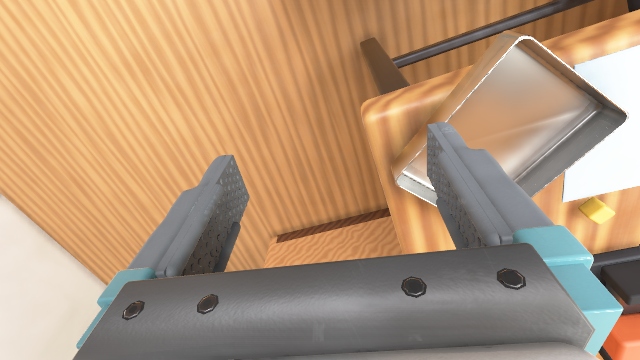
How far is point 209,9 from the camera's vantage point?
1026 millimetres

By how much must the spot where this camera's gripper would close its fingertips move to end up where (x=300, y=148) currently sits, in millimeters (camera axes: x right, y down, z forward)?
(-90, -129, 1153)

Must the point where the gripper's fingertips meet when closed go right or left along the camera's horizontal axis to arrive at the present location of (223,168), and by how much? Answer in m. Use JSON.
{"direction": "left", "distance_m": 0.050}

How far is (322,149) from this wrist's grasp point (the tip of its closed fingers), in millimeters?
1158

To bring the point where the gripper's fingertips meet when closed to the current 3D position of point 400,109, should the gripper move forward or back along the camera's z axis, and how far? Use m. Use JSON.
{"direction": "forward", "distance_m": 0.251}

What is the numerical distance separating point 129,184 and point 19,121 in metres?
0.487

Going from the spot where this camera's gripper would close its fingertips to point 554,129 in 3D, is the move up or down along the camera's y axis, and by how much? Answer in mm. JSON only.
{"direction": "up", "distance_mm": 60}

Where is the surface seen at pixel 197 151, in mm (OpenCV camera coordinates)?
(-546, -127, 1335)

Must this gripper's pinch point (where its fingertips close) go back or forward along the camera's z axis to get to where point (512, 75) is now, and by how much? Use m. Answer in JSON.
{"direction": "forward", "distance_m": 0.214}

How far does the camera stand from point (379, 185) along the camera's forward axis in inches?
55.00

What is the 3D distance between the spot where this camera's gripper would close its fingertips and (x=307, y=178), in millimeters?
1240

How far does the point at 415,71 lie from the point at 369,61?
39.4 centimetres

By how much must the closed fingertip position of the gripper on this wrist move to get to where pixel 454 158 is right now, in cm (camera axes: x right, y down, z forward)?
(4.5, 0.0, -4.2)

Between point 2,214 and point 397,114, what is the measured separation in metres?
2.031

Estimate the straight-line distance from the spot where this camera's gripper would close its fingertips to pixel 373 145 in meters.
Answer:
0.296

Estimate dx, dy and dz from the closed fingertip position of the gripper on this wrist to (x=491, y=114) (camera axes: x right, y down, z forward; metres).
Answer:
(0.221, -0.078, 0.243)

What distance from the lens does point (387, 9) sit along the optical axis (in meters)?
1.005

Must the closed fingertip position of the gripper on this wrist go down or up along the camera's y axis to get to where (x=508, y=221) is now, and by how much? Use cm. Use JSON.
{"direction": "down", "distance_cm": 1.9}

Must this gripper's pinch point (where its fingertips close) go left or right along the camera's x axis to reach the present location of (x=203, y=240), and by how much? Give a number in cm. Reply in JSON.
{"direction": "left", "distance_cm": 4.9}

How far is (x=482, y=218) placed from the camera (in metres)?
0.085
